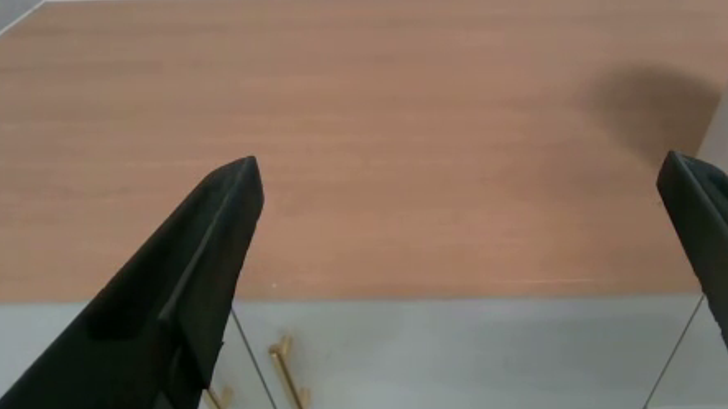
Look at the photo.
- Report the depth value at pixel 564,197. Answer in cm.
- 45.2 centimeters
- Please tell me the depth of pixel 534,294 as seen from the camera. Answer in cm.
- 38.4 centimeters
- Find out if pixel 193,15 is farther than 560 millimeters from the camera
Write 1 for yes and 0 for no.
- 1
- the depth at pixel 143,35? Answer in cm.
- 77.3 centimeters
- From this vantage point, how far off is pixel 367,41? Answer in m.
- 0.705 meters
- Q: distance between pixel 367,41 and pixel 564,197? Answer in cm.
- 37.3 centimeters
